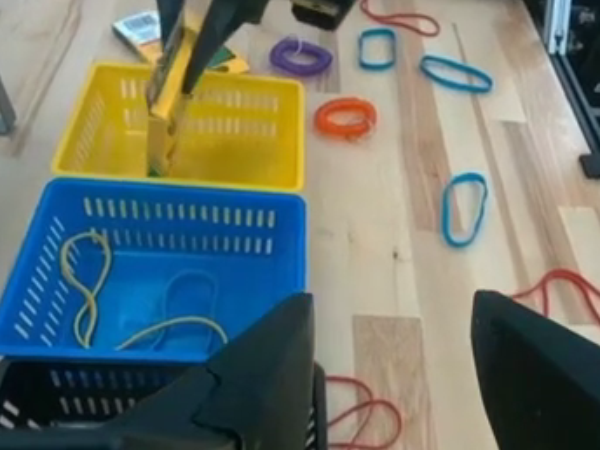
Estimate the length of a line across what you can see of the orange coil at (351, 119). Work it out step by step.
Physical size: about 5.3 cm
Endpoints: (314, 119), (375, 119)
Size in the image = 375 - 314 = 61 px
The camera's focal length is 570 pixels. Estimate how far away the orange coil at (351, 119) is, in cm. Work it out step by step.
Depth = focal length * physical size / size in the image = 570 * 5.3 / 61 = 49.5 cm
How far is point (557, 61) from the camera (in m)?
0.61
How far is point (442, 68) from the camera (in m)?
0.56
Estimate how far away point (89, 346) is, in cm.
32.7
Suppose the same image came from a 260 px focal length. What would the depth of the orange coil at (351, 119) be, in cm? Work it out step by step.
Depth = focal length * physical size / size in the image = 260 * 5.3 / 61 = 22.6 cm
